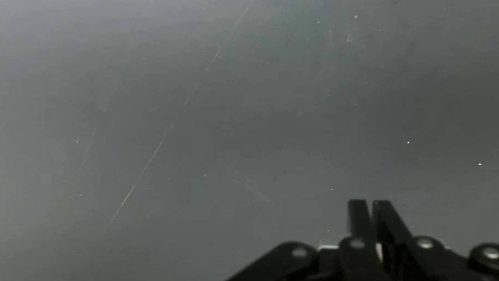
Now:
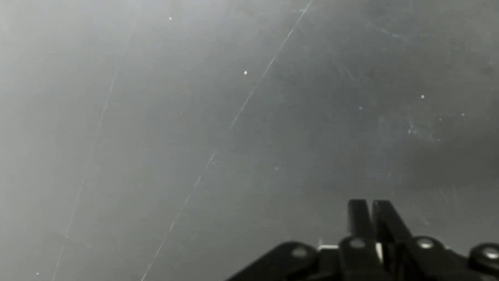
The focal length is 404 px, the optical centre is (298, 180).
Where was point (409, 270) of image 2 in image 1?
on the gripper
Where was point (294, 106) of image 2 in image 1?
[275, 19]
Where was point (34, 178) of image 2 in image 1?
[84, 64]
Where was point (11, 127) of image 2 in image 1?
[71, 23]
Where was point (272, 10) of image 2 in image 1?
out of view
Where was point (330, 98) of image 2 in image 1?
[299, 14]
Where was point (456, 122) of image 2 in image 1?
[376, 35]
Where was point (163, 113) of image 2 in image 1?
[186, 19]
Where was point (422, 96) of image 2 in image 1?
[356, 16]
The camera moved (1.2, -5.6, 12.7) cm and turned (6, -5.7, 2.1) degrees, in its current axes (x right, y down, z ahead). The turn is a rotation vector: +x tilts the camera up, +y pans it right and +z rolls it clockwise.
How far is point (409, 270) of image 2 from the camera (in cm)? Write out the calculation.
Match in image 1: it moves with the camera, so can't triangulate
Estimated depth ~ 12.5 cm
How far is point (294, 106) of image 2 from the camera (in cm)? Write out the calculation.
Match in image 1: (275, 19)
Lens distortion: small
Corrected for the turn = (275, 19) rotated by (-6, 5.7, -2.1) degrees = (310, 67)
Disparity in y = 67 - 106 = -39 px
Pixels from centre = 67 - 180 = -113 px
Depth = (focal length * move down - pixels from centre * move ahead) / disparity = (404 * (-5.6) - (-113) * 12.7) / (-39) = (-2262.4 - (-1435.1)) / (-39) = -827.3 / (-39) = 21.2 cm
